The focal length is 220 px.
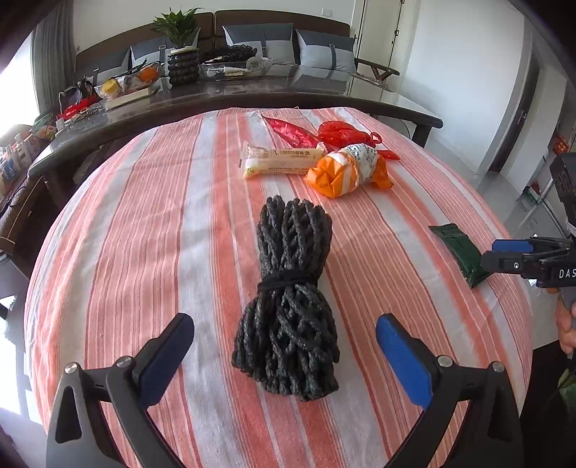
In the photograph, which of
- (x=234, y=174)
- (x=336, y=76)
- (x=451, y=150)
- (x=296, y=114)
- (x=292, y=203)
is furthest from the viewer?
(x=451, y=150)

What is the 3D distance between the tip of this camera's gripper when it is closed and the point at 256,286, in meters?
0.029

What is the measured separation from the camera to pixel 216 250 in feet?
0.547

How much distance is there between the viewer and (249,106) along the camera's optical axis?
38.8cm

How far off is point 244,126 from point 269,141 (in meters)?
0.070

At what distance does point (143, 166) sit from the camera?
0.759 feet

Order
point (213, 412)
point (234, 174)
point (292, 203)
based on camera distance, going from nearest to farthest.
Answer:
point (213, 412)
point (292, 203)
point (234, 174)

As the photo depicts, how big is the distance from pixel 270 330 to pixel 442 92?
2.857 meters

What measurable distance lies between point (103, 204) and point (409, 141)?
51.9 centimetres

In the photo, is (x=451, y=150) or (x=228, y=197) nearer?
(x=228, y=197)

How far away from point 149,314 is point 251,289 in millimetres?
76

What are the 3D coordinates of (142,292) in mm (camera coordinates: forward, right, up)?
(137, -105, -33)

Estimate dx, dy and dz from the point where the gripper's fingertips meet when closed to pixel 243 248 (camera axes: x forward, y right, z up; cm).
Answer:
(4.0, -3.1, 3.5)

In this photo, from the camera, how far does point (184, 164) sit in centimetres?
23.8

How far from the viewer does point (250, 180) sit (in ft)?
0.736

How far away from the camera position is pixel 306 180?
0.211 metres

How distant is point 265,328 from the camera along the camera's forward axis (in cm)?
9.9

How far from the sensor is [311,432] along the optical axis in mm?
94

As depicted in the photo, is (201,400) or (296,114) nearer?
(201,400)

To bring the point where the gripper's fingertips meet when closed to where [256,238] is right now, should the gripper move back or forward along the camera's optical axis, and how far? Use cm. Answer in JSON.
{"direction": "forward", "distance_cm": 4.7}

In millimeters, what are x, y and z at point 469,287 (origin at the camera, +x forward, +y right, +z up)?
(163, 189, -39)

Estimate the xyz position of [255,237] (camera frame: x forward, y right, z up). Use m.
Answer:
(0.177, -0.023, 0.009)

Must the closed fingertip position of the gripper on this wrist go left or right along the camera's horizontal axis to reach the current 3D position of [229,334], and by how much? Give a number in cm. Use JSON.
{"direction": "left", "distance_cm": 3.4}

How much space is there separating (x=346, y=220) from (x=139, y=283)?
7.29 inches

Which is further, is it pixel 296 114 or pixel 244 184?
pixel 296 114

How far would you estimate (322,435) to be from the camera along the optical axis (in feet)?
0.305

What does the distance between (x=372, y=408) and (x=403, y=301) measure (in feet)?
0.277
